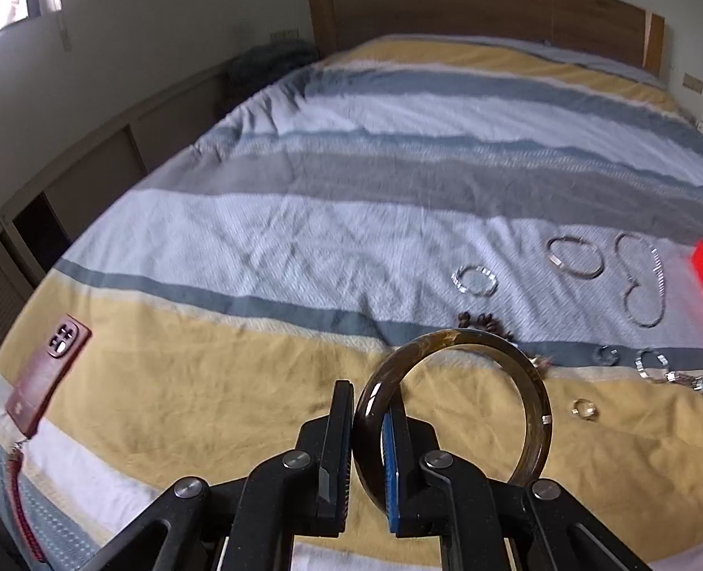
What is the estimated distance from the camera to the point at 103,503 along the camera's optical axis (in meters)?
0.182

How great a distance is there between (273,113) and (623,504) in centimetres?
94.0

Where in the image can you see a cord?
[18,507]

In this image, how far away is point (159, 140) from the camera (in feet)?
4.097

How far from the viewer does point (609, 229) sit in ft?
1.166

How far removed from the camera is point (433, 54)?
1.117 metres

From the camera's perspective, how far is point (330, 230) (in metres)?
0.397

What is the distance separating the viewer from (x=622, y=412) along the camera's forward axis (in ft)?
0.668

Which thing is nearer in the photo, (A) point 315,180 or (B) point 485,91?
(A) point 315,180

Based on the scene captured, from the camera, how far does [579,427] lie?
203mm

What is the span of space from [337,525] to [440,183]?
46.2 centimetres

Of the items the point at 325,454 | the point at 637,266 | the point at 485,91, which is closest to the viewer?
the point at 325,454

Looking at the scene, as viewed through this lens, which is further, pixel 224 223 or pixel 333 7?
pixel 333 7

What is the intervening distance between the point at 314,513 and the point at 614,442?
24.6cm

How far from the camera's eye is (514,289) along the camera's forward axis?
307mm

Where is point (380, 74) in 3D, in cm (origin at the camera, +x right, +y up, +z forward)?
(9.0, 72.8, 104.4)

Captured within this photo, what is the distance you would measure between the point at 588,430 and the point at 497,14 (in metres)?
1.805

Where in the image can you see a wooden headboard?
[472,7]

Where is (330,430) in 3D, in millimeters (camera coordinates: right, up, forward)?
(-6, -40, 90)

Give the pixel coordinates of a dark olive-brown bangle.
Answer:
(535, 403)
